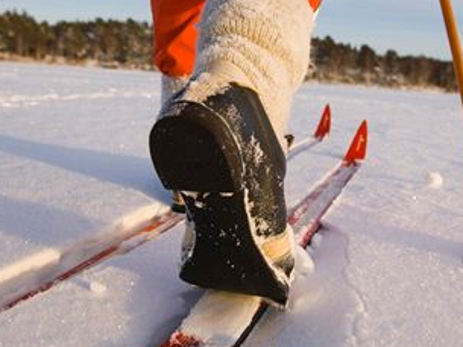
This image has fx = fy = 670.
Operator: will need to grip the black ski boot located at (x=226, y=191), how wide is it
[a] 4.2 in [b] 8.2 in
Robot: a
Operator: Which of these is closer to the viewer: the ski tip located at (x=357, y=146) or the black ski boot located at (x=226, y=191)?
[a] the ski tip [b] the black ski boot
Robot: b
